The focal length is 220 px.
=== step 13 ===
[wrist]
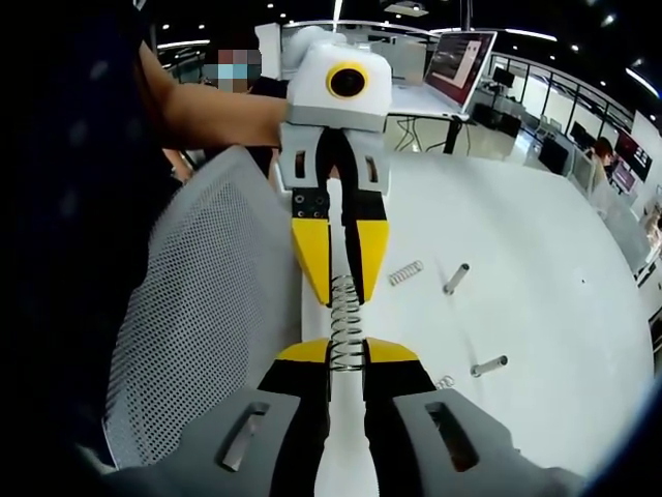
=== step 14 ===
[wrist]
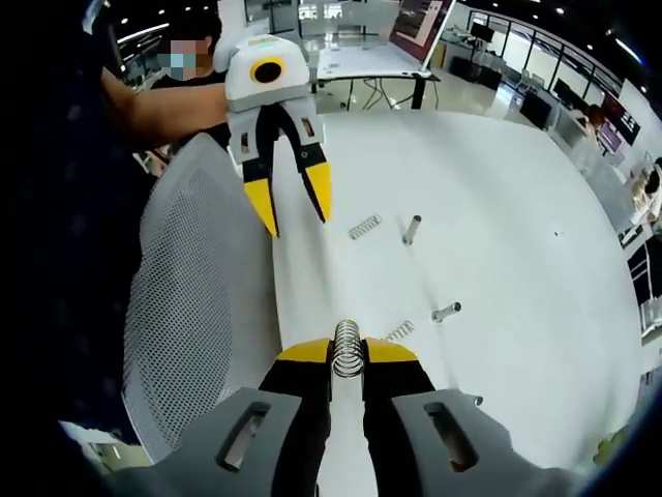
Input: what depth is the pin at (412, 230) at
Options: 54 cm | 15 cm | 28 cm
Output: 28 cm
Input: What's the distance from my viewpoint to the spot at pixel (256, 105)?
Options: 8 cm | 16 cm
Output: 16 cm
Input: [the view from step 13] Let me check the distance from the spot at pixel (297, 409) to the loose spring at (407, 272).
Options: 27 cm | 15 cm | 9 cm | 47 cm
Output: 27 cm
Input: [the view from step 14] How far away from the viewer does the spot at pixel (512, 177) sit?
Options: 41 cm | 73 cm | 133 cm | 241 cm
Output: 41 cm
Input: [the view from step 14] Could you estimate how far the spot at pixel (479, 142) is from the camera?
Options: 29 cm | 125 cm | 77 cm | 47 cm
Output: 47 cm
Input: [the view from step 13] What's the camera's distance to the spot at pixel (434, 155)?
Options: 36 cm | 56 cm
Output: 56 cm
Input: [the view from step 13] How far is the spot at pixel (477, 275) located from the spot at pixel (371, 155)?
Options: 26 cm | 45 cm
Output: 26 cm
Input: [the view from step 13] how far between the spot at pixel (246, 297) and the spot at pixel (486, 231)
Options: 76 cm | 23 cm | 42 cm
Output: 42 cm
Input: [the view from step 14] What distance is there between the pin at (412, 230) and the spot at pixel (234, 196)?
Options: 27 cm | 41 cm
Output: 27 cm
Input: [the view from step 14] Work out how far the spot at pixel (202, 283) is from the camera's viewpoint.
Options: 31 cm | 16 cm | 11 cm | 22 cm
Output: 22 cm
